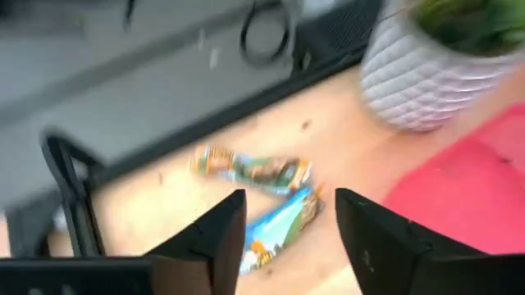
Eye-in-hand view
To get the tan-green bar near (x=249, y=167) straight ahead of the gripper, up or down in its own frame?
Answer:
Down.
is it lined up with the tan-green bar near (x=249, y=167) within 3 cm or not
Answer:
No.
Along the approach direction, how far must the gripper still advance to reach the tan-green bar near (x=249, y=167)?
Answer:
19.2 cm.
